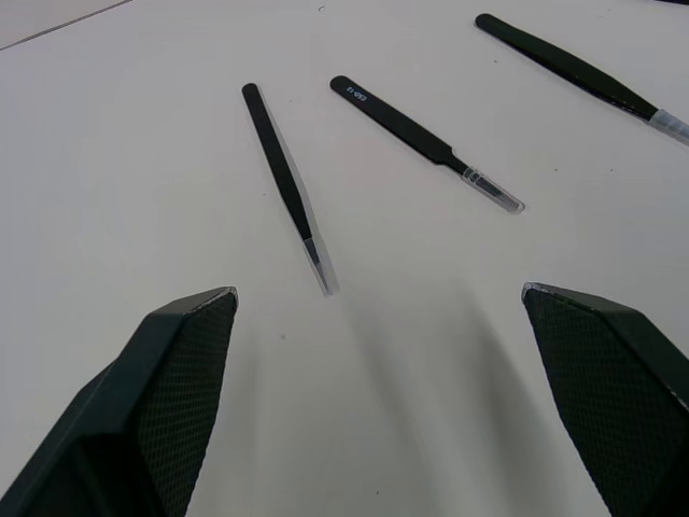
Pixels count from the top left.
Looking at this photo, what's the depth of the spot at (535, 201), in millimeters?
Somewhere near 154 millimeters.

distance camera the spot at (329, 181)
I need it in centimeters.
Roughly 18 centimeters.

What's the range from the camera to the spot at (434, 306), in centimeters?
Looks like 14 centimeters.

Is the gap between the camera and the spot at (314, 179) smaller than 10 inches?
yes

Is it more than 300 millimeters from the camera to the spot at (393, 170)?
no

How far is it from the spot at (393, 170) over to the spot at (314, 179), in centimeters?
That's roughly 3 centimeters.

